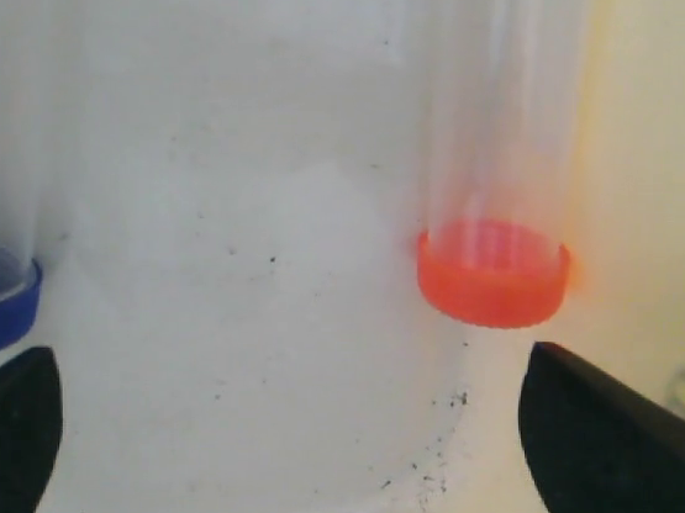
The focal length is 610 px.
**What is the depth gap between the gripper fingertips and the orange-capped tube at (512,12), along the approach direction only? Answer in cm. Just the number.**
3.8

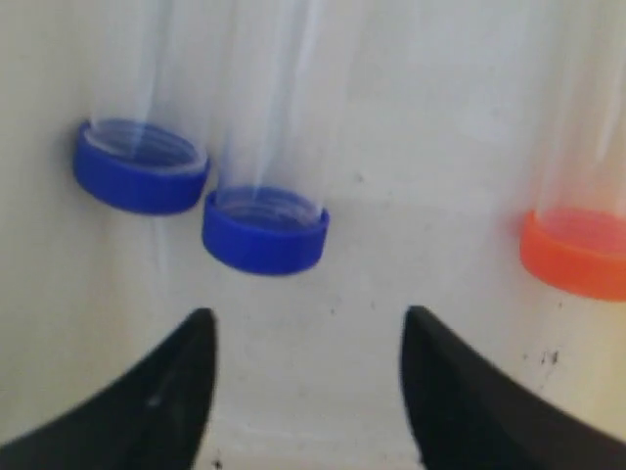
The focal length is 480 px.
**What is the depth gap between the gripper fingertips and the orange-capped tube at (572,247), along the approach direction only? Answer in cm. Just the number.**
0.8

